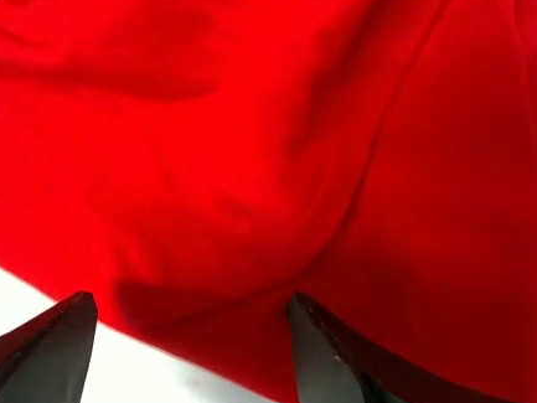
the red cloth at (194, 134) fingertip range - 5.3 cm
